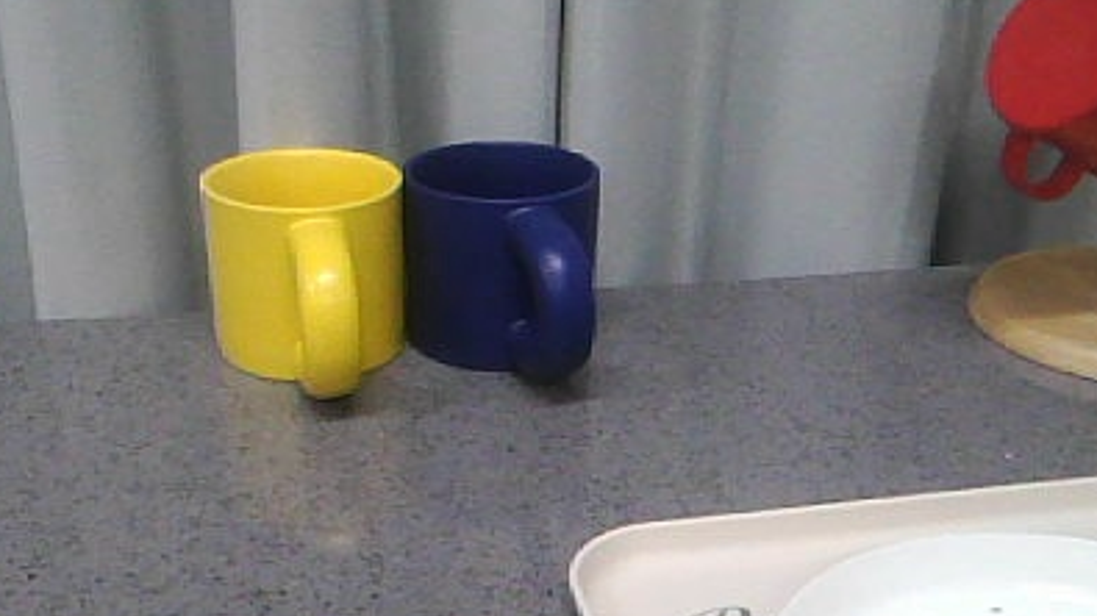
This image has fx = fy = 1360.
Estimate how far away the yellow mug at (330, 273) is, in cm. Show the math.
Real size ≈ 8.4 cm
Opposite edges: (209, 273), (401, 273)
Apparent size = 401 - 209 = 192 px
Depth = focal length · real size / apparent size = 1360 · 8.4 / 192 = 59.5 cm
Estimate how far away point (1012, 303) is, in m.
0.651
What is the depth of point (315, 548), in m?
0.485
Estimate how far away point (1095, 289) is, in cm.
66.1
